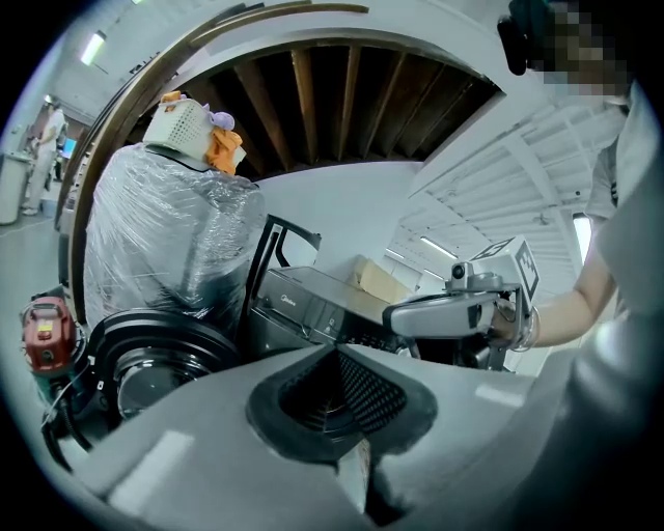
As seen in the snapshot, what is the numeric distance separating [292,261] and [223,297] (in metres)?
0.69

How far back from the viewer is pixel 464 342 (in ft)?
0.38

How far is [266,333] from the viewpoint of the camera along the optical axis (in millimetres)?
438

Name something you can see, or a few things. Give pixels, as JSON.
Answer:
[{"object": "white laundry basket", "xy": [177, 124]}]

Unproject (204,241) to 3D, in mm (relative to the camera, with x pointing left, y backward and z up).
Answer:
(350, -353, 73)

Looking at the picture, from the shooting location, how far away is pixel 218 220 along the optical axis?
0.36 metres

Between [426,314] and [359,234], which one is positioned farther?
[359,234]

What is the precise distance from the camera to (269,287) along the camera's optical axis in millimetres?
447

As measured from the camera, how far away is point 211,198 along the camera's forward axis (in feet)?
1.04

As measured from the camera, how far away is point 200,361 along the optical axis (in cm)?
28.1

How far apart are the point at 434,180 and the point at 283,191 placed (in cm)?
188.7

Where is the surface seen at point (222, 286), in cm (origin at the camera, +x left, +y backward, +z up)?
(38.5, -47.5, -6.5)

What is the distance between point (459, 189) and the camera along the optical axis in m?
1.78

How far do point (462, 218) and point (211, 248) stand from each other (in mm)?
3416

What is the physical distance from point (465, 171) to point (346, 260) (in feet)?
6.22

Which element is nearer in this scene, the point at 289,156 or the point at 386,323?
the point at 386,323

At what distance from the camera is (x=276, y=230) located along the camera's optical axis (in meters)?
1.07

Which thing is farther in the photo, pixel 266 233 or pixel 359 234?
pixel 359 234
